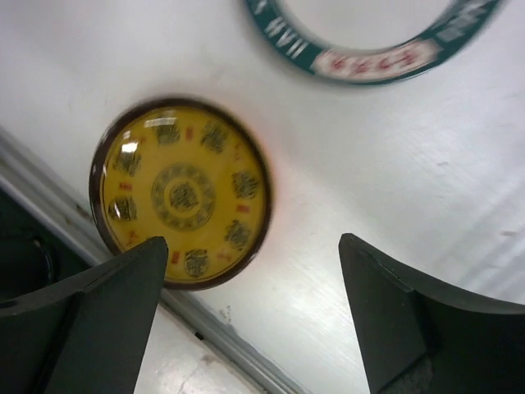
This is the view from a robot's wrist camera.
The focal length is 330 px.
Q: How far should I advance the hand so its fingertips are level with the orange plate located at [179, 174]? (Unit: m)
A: 0.094 meters.
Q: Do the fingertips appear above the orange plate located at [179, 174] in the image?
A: No.
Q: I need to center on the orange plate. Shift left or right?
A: Left.
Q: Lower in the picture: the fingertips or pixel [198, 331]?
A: Pixel [198, 331].
